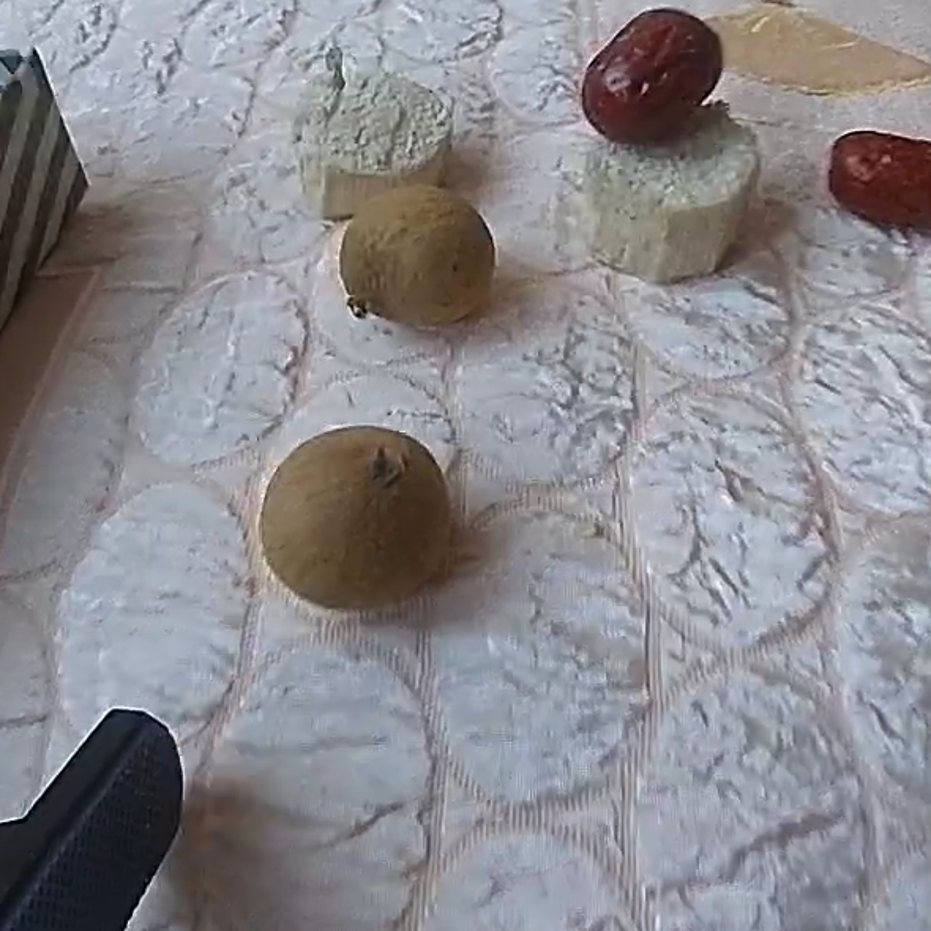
To find the pale chunk in a copy of this photo rotated 180 degrees, should you look on the right or left? Answer: left
To drag the pale chunk away from the centre of the photo, which way should it be pulled, left or right? Answer: right
